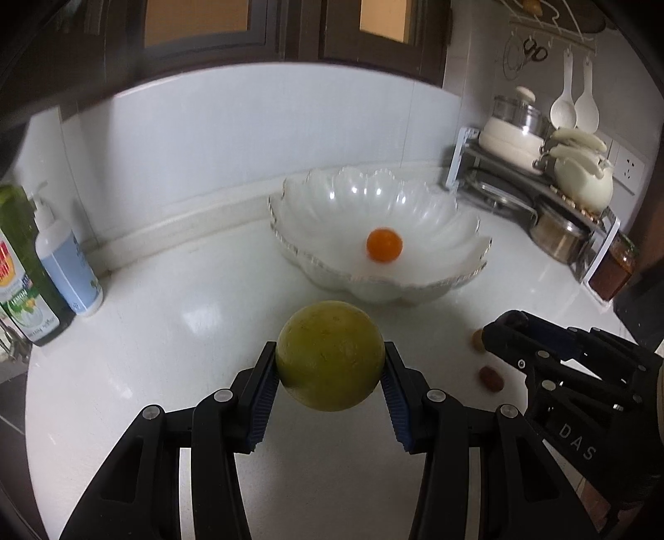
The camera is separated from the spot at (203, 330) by 24 centimeters.
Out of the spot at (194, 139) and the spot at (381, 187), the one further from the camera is the spot at (381, 187).
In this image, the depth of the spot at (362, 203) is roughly 40 centimeters.
